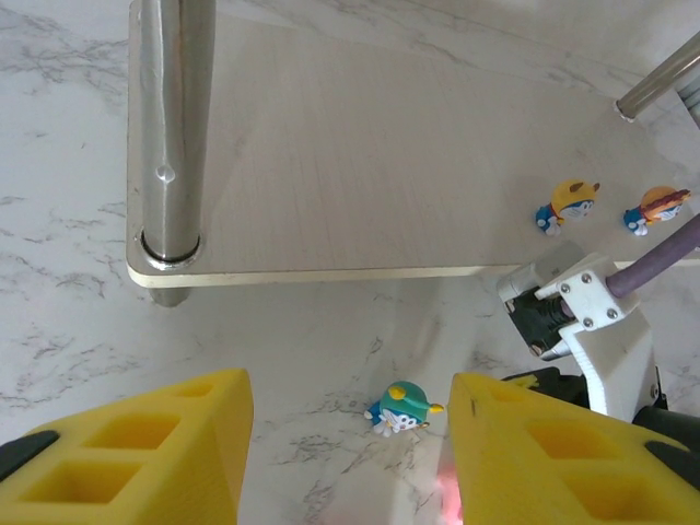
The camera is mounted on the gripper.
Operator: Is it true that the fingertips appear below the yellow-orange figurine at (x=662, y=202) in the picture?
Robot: Yes.
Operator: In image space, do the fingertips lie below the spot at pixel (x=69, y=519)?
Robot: No.
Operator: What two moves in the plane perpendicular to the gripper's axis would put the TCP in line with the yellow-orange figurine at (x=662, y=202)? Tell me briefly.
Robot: You'd move 9.6 inches to the right and 2.1 inches down.
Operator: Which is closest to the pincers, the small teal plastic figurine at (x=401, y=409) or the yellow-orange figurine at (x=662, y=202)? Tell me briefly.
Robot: The small teal plastic figurine, it's closer.
